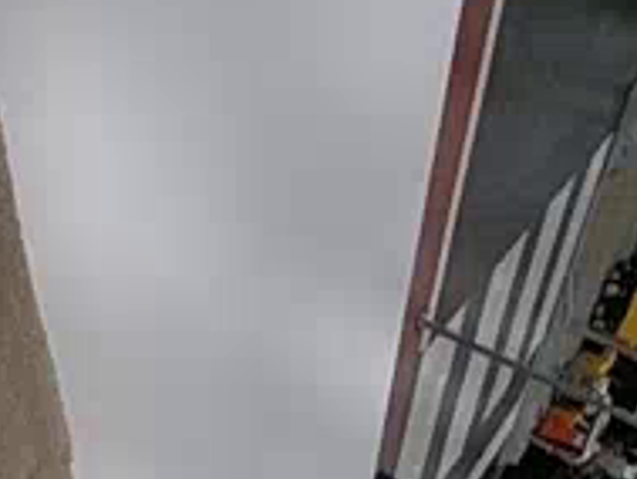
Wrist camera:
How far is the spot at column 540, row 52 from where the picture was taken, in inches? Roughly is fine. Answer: 151 inches
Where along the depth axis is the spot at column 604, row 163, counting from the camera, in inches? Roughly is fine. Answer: 260 inches
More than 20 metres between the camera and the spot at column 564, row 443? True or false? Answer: false
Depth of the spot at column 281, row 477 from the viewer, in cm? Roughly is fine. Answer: 60 centimetres
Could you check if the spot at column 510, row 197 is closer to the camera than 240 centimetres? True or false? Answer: false
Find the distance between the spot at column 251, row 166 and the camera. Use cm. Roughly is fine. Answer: 38 centimetres
